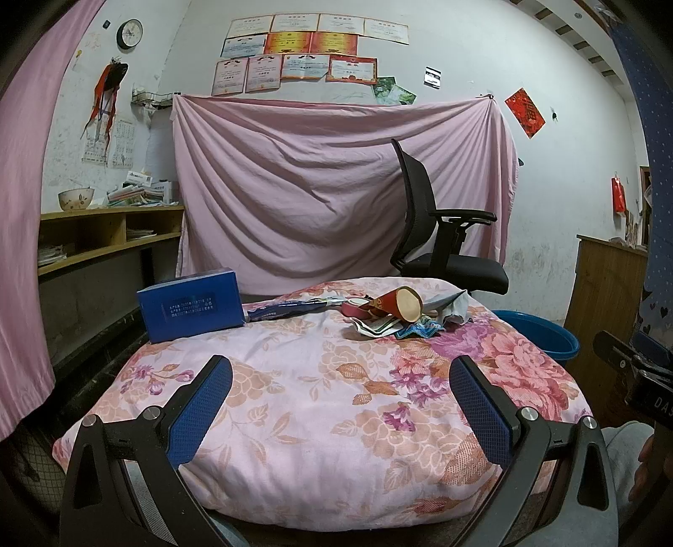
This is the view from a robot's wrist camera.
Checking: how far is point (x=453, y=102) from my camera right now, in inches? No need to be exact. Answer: 44 in
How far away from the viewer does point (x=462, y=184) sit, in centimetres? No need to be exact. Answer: 126 cm
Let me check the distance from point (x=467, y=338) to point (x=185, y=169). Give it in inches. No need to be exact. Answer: 54 in
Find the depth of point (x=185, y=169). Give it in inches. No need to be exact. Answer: 42 in
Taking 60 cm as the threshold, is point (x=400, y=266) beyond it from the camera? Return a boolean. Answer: true
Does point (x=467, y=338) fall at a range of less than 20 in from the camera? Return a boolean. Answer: true
